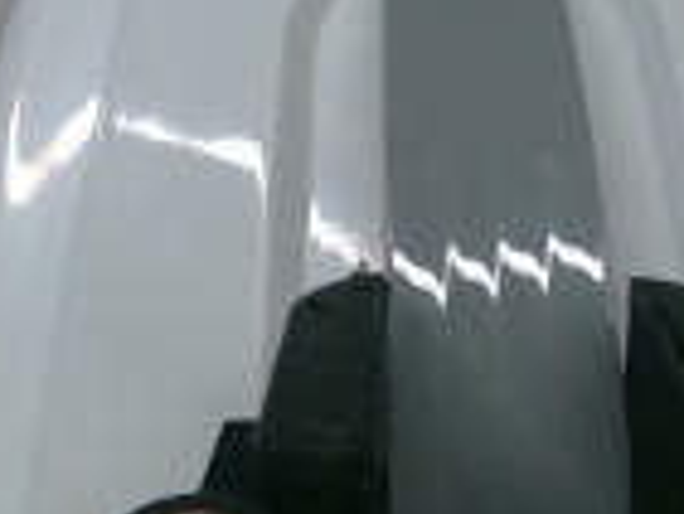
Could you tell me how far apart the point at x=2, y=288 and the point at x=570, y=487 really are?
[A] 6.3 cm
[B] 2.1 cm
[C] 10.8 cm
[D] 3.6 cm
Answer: C
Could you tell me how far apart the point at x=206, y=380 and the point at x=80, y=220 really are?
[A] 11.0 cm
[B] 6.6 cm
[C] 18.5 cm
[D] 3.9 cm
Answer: D
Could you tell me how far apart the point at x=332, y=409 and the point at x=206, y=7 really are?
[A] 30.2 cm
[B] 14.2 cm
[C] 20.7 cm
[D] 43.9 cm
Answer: B
